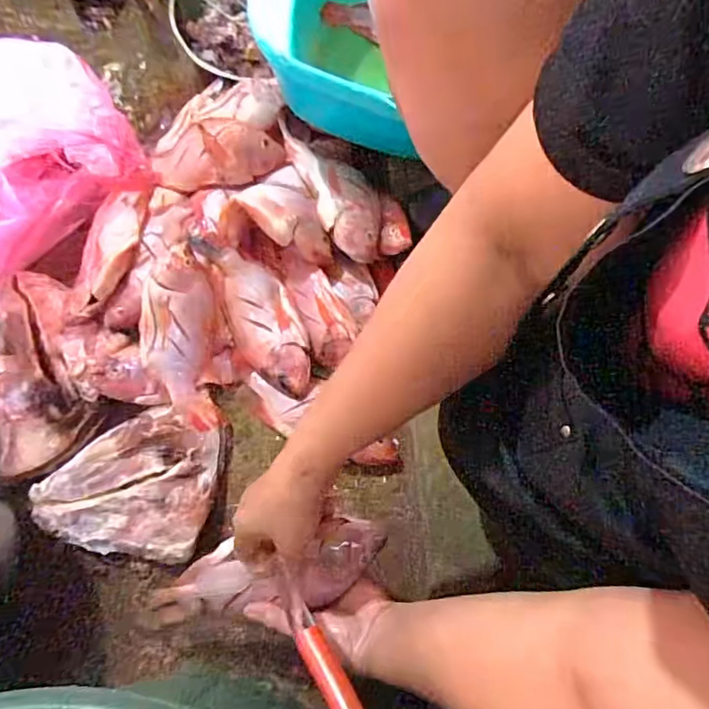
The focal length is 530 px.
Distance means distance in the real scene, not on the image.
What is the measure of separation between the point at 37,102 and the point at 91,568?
1.788ft

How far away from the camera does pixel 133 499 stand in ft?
1.836

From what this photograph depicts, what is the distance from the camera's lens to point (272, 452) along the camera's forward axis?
624 mm

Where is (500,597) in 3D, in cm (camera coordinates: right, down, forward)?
(9.3, 15.6, 33.3)

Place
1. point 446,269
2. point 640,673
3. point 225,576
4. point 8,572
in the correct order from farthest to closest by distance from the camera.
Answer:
point 8,572 > point 225,576 > point 446,269 > point 640,673

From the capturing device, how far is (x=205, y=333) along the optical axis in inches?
23.78

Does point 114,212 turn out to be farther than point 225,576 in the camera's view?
Yes

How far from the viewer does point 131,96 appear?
2.499 feet

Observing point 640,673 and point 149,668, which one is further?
point 149,668

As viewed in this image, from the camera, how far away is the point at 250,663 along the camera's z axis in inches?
21.79

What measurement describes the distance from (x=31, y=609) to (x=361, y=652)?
35.5 cm

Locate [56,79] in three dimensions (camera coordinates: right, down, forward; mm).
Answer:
(-352, -324, 638)

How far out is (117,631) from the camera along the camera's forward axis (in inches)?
21.55

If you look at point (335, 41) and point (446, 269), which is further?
point (335, 41)

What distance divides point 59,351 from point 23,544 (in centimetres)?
21.0

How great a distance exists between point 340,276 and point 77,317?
297mm

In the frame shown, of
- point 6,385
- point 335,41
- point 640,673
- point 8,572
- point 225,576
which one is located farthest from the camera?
point 335,41

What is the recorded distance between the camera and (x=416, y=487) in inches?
22.95

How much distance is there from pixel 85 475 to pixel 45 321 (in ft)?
0.622

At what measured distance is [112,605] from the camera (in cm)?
55.8

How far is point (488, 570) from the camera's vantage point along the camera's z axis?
1.784 ft

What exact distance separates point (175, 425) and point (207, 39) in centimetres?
54.9

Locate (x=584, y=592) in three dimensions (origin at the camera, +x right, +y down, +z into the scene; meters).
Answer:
(0.127, 0.131, 0.285)
